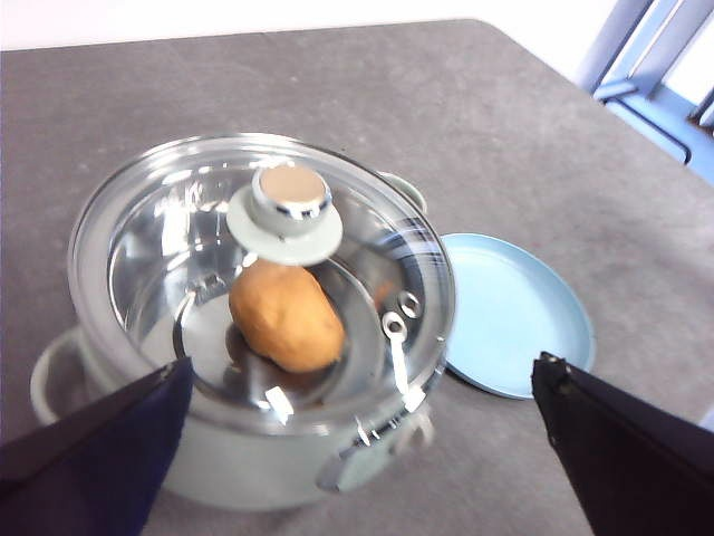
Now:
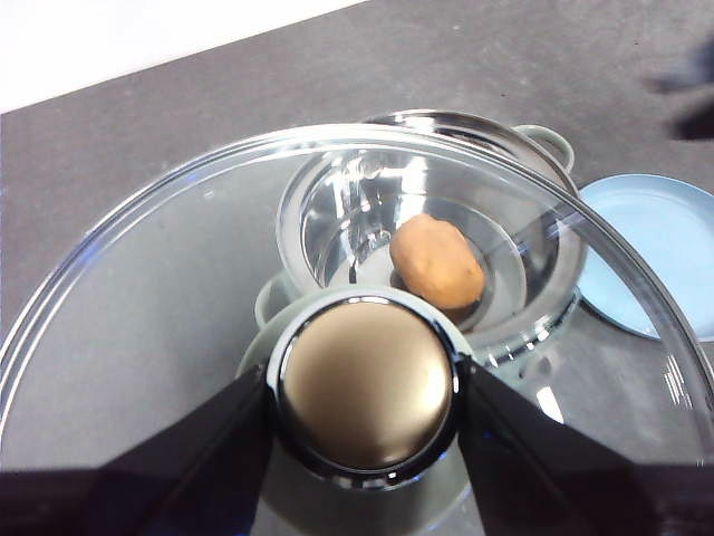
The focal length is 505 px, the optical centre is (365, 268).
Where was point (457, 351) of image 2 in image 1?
moved
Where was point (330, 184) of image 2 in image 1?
[157, 211]
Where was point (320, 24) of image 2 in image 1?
[141, 49]
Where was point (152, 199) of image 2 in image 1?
out of view
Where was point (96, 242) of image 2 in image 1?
out of view
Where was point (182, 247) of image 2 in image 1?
out of view
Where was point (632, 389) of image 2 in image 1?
[487, 451]
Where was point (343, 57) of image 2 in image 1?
[168, 87]
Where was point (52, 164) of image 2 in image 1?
out of view
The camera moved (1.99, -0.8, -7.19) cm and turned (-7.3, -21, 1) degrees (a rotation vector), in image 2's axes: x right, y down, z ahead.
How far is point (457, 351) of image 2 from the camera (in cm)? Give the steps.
Same point in image 1: it moved, so can't triangulate
Depth ≈ 11.5 cm
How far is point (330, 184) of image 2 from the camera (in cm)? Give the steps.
Same point in image 1: (157, 211)
Lens distortion: small
With the camera's turn undone = (157, 211) rotated by (7.3, 21, -1) degrees = (349, 153)
Parallax in y = 153 - 184 = -31 px
Pixels from centre = 153 - 268 = -115 px
Depth = (focal length × move down - pixels from centre × move ahead) / parallax = (505 × (-0.8) - (-115) × (-7.19)) / (-31) = (-404 - 826.85) / (-31) = -1230.85 / (-31) = 39.7 cm
